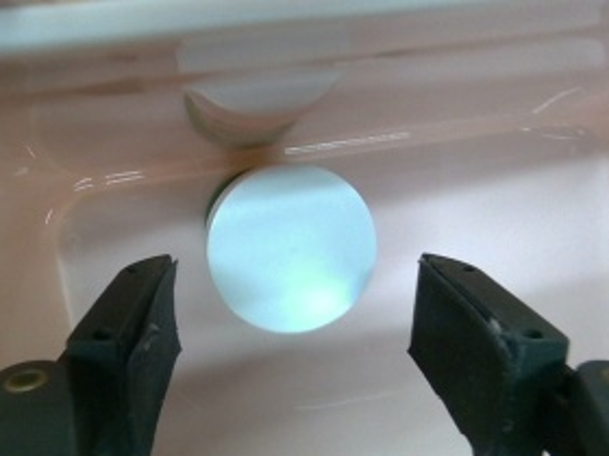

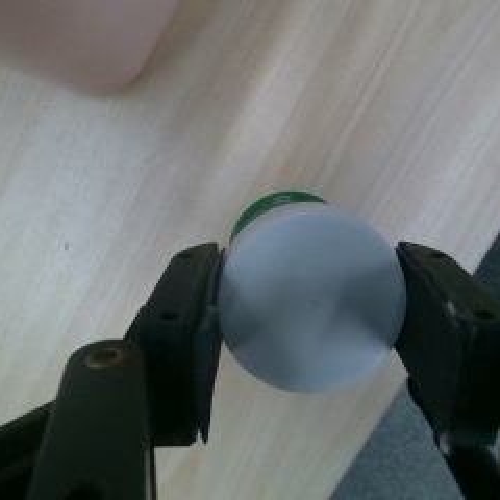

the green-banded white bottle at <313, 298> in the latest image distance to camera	9.3 centimeters
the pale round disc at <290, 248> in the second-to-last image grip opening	3.9 centimeters
